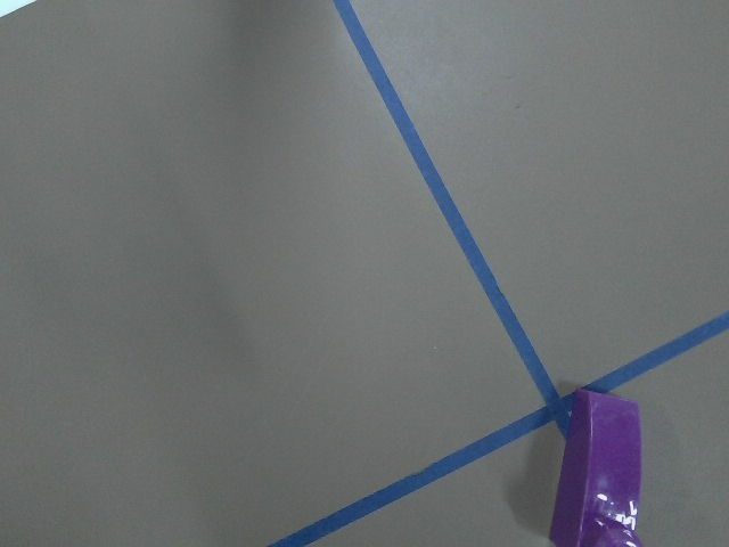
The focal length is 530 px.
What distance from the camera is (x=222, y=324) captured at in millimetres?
341

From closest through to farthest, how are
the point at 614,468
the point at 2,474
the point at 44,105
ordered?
the point at 614,468 → the point at 2,474 → the point at 44,105

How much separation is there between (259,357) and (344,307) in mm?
63

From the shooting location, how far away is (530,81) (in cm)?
35.9

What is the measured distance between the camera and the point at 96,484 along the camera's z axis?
330mm

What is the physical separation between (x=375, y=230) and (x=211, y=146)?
12.3cm

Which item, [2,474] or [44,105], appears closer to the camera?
[2,474]

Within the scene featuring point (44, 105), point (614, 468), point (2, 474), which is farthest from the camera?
point (44, 105)

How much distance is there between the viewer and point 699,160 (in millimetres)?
352

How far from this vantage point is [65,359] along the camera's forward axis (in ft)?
1.111

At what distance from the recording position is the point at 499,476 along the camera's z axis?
33.0cm

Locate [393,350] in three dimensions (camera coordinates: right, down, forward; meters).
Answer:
(0.018, 0.047, 0.339)

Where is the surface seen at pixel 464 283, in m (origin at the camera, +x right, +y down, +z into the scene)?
(0.064, 0.004, 0.343)

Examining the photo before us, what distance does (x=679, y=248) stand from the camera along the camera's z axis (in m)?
0.346

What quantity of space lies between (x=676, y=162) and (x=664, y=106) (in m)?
0.039

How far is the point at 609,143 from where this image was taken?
354mm

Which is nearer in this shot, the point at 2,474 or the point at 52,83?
the point at 2,474

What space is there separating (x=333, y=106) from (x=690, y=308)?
0.881ft

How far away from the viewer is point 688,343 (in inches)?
13.33

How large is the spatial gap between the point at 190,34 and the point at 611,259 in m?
0.319

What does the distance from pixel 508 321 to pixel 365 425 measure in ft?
0.370

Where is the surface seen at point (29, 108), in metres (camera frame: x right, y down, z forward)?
(-0.227, -0.113, 0.356)
